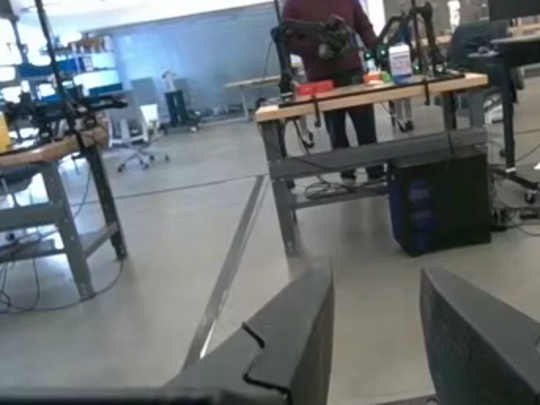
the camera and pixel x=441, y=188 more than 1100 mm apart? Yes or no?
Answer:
Yes
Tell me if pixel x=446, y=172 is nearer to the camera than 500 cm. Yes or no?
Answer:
Yes
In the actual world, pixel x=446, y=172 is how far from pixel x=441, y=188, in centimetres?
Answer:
~7.8 cm
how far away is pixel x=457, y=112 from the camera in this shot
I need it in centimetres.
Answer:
~283.8 cm
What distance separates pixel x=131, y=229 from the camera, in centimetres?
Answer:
~370.3 cm
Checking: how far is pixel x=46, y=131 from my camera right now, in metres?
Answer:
~3.182 m
